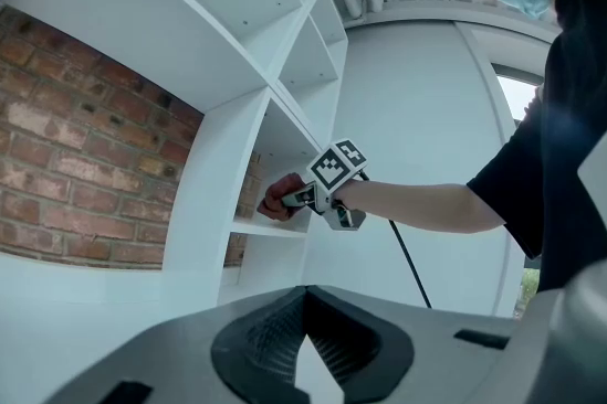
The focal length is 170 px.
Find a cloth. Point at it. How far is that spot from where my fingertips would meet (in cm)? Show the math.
Where the fingertips would meet: at (314, 281), depth ≈ 11.0 cm
Cloth: at (274, 197), depth ≈ 39.2 cm
Ahead = object depth - fingertip depth = 39.2 - 11.0 = 28.2 cm
Right of the fingertips ≈ -7.4 cm
Down from the fingertips ≈ -7.2 cm
Total distance = √(ahead² + right² + down²) = √(28.2² + (-7.4)² + (-7.2)²) = 30.0 cm
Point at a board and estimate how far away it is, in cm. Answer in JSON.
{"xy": [268, 229], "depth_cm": 33.1}
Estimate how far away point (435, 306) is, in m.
0.500
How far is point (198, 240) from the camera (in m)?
0.260
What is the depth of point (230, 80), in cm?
25.5
